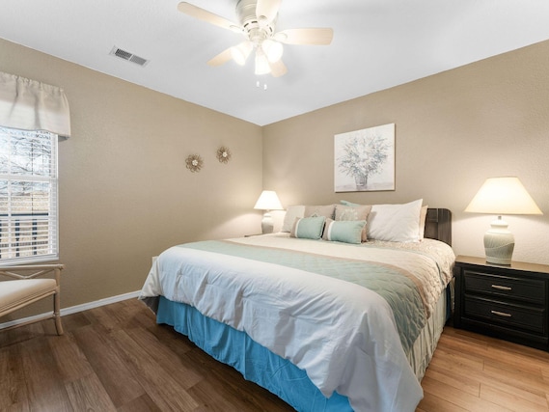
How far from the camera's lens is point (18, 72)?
2330 mm

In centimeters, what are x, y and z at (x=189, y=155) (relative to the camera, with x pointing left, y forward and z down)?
(119, 349, -70)

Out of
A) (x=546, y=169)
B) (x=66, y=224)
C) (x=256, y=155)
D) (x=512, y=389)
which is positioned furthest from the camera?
(x=256, y=155)

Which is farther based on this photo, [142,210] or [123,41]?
[142,210]

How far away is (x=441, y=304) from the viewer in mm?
1981

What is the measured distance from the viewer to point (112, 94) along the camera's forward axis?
2838 millimetres

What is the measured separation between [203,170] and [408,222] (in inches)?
110

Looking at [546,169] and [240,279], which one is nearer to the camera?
[240,279]

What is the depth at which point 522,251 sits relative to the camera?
2.14 metres

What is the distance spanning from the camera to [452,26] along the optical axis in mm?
1930

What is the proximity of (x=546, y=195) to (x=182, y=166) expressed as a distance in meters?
3.91

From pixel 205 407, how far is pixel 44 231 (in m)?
2.35

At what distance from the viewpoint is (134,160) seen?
301cm

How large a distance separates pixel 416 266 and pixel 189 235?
2.88m

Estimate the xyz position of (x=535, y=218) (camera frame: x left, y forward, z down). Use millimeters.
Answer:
(-2330, 2097, 112)

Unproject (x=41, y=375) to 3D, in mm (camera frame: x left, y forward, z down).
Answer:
(1492, 1629, 1087)

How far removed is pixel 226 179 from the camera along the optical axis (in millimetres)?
3950

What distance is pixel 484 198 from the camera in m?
1.99

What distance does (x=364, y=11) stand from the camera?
180 centimetres

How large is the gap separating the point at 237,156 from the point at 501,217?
3.44 m

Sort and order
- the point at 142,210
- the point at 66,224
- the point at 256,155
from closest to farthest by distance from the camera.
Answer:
1. the point at 66,224
2. the point at 142,210
3. the point at 256,155

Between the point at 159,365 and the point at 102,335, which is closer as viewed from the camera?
the point at 159,365

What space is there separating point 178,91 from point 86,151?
1275mm
